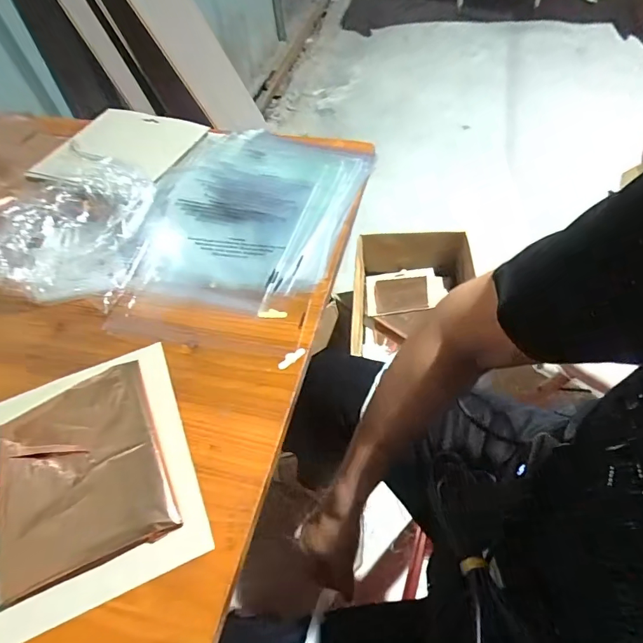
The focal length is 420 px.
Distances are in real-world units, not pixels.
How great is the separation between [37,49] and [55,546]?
46.56 inches

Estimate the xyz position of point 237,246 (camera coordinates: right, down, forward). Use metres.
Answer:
(-0.092, -0.082, 0.455)

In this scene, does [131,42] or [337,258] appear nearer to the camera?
[337,258]

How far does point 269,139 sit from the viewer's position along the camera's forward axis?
570mm

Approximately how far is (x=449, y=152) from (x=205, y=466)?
8.064ft

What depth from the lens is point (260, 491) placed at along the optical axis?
0.311 m

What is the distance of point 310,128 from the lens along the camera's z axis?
82.15 inches

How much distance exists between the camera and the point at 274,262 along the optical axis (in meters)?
0.436

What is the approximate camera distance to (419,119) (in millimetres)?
2196

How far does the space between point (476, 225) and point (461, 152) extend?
0.463 m

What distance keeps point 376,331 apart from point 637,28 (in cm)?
227.5

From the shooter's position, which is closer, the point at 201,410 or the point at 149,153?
the point at 201,410

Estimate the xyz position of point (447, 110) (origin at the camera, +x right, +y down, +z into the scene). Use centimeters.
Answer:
(65.9, -110.0, 217.8)

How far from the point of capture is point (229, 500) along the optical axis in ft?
1.010

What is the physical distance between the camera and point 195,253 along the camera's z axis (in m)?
0.452

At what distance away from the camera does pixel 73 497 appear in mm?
303

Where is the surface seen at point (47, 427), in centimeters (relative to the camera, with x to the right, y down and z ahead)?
(-21.8, 8.5, 33.2)

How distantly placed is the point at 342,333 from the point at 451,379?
21.56 inches

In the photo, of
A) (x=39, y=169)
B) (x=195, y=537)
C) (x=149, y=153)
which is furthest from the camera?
(x=149, y=153)

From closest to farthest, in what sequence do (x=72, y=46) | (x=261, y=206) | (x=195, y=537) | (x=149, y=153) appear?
(x=195, y=537) → (x=261, y=206) → (x=149, y=153) → (x=72, y=46)

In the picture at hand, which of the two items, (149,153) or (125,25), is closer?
(149,153)

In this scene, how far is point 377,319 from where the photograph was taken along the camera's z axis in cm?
113.3

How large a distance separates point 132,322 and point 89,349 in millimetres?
45
